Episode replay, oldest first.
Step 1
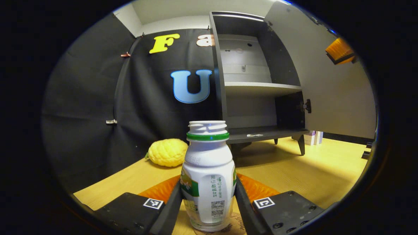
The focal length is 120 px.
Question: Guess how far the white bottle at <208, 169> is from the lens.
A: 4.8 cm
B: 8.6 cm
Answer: B: 8.6 cm

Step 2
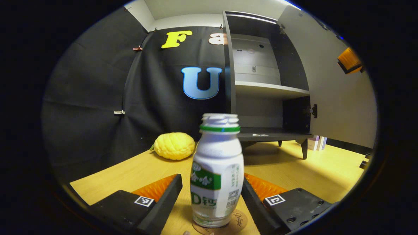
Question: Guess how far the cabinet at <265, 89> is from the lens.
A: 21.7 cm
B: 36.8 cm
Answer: B: 36.8 cm

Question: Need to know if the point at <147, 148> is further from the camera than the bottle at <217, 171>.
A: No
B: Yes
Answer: B: Yes

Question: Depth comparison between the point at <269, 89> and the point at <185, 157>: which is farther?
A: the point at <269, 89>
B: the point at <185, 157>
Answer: B: the point at <185, 157>

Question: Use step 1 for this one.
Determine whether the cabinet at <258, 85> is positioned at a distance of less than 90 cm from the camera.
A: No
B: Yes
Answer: B: Yes

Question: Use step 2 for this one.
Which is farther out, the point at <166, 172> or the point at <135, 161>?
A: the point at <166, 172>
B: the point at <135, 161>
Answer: B: the point at <135, 161>

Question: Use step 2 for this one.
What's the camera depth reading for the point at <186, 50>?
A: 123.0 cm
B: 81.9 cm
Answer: B: 81.9 cm

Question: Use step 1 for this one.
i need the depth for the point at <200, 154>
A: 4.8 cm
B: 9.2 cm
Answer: B: 9.2 cm

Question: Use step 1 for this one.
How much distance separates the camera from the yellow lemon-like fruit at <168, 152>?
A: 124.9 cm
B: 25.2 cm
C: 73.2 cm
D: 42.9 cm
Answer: D: 42.9 cm

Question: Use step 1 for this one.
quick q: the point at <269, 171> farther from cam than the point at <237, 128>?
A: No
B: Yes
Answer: A: No

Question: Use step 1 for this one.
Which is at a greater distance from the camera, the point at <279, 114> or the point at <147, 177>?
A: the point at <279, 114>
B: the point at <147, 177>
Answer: A: the point at <279, 114>

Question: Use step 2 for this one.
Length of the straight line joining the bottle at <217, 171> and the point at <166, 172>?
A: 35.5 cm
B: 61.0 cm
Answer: A: 35.5 cm

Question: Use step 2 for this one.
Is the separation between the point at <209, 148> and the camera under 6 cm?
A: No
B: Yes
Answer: A: No

